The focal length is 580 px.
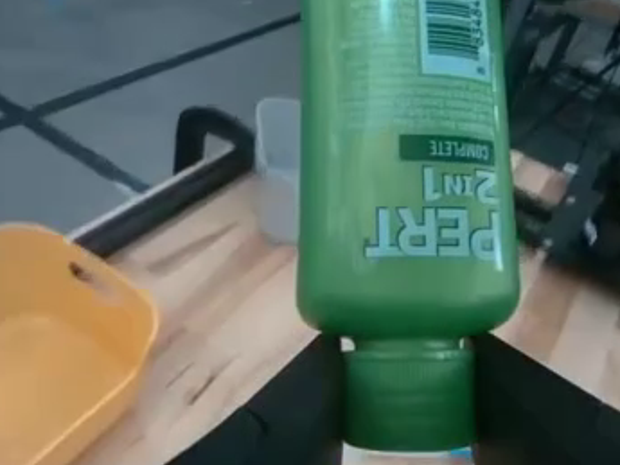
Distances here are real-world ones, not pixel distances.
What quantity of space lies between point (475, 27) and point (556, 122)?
2.669 m

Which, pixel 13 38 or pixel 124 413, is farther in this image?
pixel 13 38

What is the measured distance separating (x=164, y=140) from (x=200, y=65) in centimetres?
64.8

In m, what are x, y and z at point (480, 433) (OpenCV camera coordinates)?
(0.027, 0.032, 0.089)

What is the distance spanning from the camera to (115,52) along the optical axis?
2.617 meters

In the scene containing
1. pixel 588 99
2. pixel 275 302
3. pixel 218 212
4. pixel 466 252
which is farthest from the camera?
pixel 588 99

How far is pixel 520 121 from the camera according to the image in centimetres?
248.1

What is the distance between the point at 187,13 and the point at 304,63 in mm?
3244

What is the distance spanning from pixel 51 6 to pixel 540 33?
2.265m

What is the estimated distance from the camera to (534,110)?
8.424ft

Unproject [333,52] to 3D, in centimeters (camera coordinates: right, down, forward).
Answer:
(0.4, -2.9, 9.6)

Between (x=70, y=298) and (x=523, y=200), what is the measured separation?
19.21 inches

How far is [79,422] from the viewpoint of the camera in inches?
13.10

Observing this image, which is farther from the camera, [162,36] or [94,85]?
[162,36]

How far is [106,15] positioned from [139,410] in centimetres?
287.0

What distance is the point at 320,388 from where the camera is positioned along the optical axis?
0.080m

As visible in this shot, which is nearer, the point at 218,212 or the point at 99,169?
the point at 218,212

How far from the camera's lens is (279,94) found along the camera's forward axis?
260.6 cm

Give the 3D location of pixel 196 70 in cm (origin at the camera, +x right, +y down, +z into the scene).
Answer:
(-49.2, -71.2, 262.9)

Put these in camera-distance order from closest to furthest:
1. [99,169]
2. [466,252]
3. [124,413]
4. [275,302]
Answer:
[466,252], [124,413], [275,302], [99,169]

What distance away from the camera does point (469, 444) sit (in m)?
0.090

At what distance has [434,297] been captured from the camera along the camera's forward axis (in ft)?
0.285

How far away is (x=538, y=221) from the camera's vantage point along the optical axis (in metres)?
0.631
